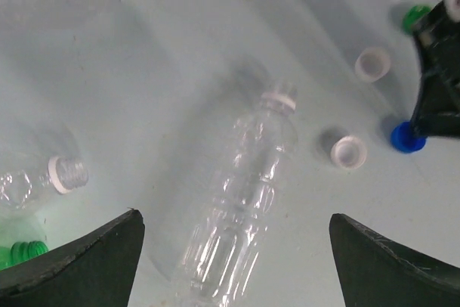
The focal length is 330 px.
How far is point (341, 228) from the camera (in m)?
0.132
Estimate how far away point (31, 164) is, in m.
0.265
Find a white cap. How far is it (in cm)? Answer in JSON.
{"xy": [349, 151], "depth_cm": 31.5}
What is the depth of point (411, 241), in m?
0.315
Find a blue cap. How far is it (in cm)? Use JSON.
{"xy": [409, 144], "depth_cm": 31.3}
